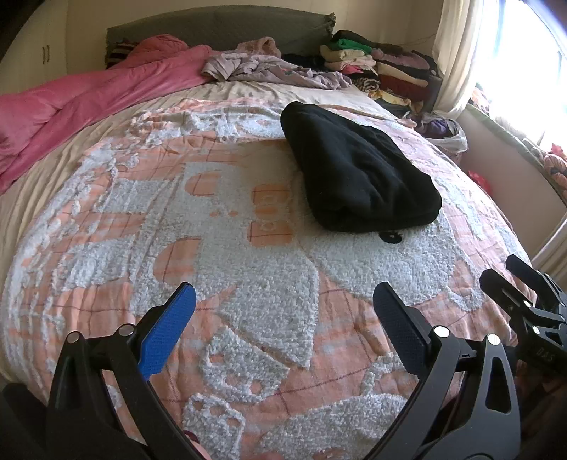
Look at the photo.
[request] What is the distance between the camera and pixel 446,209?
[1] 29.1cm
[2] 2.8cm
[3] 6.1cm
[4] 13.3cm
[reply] 1
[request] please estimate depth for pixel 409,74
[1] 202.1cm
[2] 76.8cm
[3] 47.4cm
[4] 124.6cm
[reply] 4
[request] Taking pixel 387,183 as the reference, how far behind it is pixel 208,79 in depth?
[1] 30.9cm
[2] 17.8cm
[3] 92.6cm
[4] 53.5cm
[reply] 4
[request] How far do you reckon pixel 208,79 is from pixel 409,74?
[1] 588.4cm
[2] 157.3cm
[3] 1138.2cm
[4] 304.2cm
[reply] 2
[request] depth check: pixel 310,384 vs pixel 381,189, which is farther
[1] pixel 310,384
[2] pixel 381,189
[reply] 2
